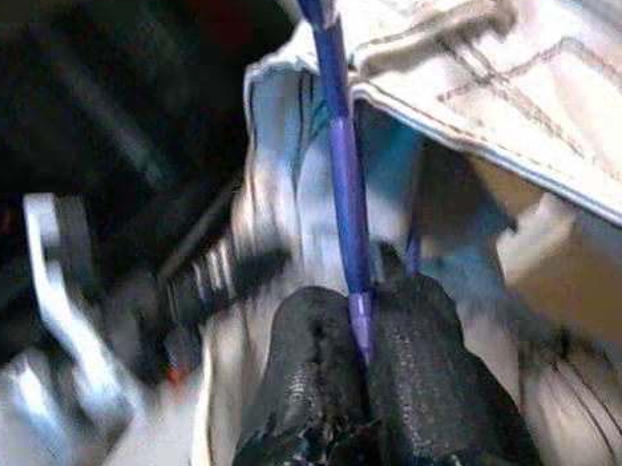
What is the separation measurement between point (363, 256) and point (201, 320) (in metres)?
0.21

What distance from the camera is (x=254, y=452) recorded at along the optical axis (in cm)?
6.0

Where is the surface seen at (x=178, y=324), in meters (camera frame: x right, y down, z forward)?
(-0.070, 0.049, 0.285)

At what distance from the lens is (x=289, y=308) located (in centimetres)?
8.4

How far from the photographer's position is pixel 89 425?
0.918 ft

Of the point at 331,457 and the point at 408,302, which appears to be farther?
the point at 408,302

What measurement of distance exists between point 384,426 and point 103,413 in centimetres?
25.4

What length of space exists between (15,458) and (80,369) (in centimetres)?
5.0

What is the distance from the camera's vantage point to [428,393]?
64 millimetres

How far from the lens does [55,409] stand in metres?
0.27

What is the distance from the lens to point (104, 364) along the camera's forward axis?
279 millimetres

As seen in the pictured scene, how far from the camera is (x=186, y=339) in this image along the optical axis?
28.5cm

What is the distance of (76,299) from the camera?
283mm

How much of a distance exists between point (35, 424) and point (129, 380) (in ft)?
0.16

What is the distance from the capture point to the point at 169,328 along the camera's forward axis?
0.933ft

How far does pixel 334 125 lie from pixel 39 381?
260mm

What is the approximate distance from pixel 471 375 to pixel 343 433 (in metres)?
0.02

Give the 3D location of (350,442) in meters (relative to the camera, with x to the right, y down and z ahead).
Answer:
(0.005, 0.024, 0.061)

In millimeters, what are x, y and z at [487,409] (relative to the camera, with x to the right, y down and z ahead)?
(21, 21, 63)
